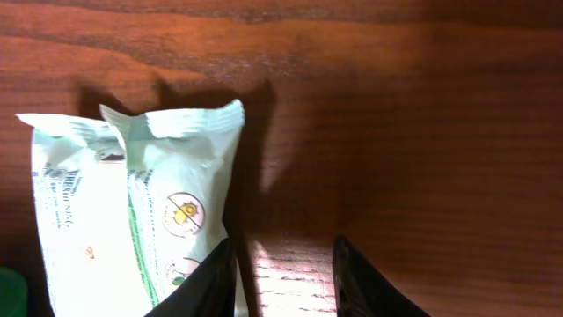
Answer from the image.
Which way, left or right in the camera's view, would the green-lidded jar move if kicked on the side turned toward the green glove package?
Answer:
Left
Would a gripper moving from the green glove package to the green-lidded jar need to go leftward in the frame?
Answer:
Yes
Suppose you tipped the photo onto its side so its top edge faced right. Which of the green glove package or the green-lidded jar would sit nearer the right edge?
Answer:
The green glove package
